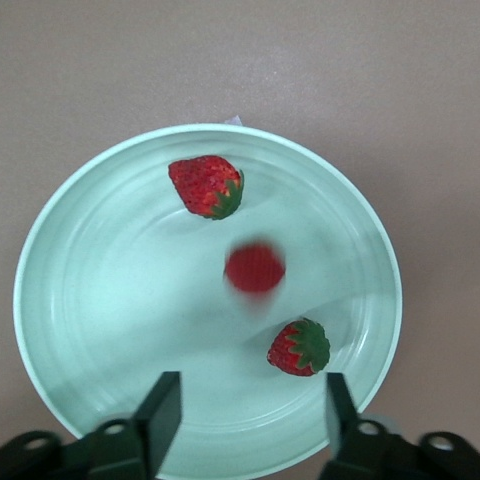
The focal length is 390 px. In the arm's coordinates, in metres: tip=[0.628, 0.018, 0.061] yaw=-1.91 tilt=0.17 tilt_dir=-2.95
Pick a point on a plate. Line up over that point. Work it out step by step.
Plate: pixel (65, 250)
Where the gripper would land: (249, 326)
Offset right in the image ≈ -0.091 m
Offset up in the image ≈ 0.053 m
Image right, in the arm's axes = (cos(yaw), sin(yaw)) = (cos(-1.91), sin(-1.91)) = (-0.333, -0.943)
Image up, in the arm's axes = (-sin(yaw), cos(yaw)) = (0.943, -0.333)
Move = offset right · image right + offset up · image up = -0.091 · (-0.333, -0.943) + 0.053 · (0.943, -0.333) = (0.080, 0.068) m
New position = tip + move = (0.628, 0.018) + (0.080, 0.068) = (0.708, 0.086) m
Length of the move = √(0.080² + 0.068²) = 0.105 m
Already lined up (within 0.02 m)? 0.105 ≥ 0.02, so no
